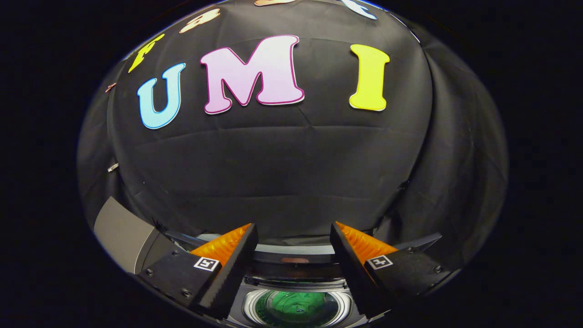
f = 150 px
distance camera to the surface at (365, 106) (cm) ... 49.8
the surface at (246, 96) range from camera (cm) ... 46.3
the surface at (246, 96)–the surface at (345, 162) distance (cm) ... 51.7
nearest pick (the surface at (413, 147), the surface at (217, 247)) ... surface at (217, 247)
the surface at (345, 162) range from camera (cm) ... 63.1
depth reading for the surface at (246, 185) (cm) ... 67.5
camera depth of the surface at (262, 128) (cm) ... 54.2
